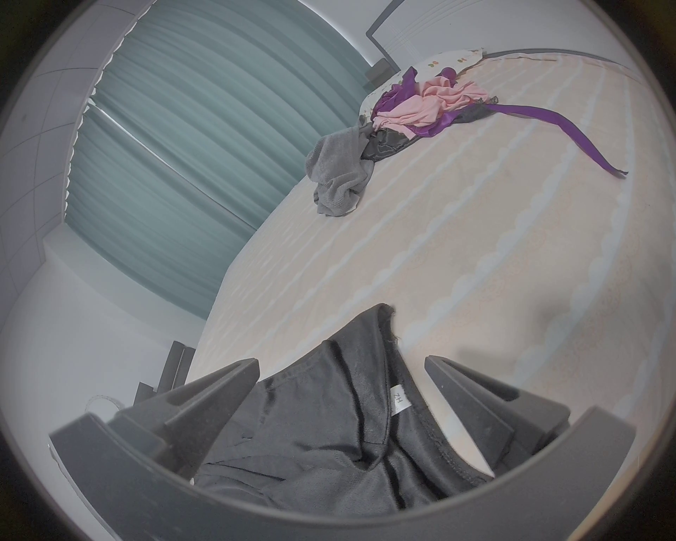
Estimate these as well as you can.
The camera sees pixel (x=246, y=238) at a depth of 162.9 cm.
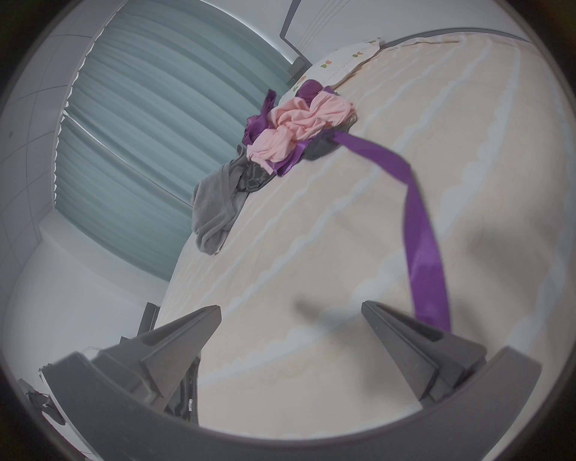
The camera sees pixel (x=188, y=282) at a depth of 45.2 cm.
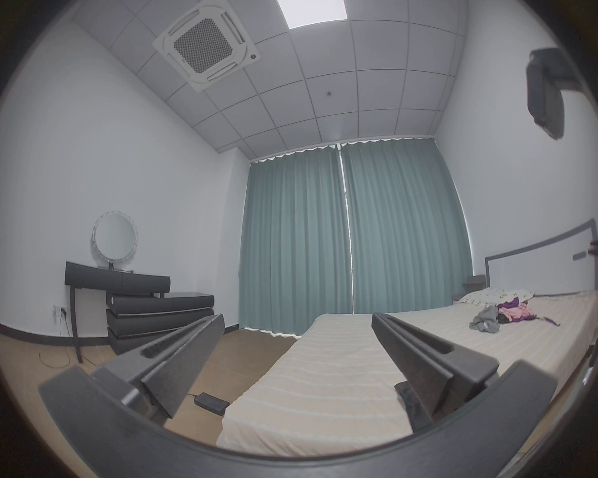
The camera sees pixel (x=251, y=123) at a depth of 200.4 cm.
